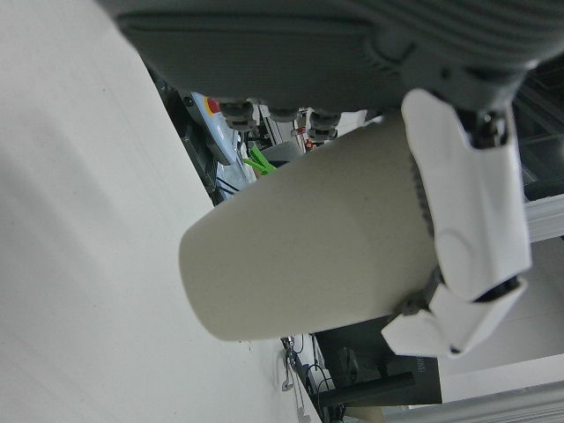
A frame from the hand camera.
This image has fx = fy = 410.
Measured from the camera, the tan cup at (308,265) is 12.8 centimeters away.
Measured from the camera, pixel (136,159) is 42.6 centimeters away.
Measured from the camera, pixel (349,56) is 8.4 centimeters away.
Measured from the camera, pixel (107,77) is 41.2 centimeters away.
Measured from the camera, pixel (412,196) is 11.6 centimeters away.
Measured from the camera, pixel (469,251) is 9.0 centimeters away.
